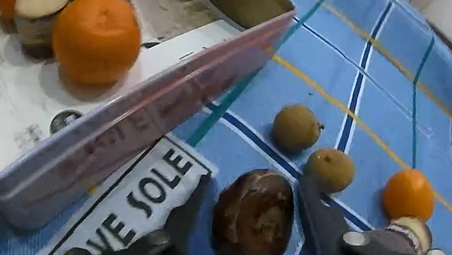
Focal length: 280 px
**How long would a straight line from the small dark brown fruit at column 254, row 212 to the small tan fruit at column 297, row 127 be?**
2.5 inches

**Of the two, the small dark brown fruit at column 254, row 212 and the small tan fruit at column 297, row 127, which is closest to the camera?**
The small dark brown fruit

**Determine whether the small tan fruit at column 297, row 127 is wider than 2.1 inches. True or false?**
False

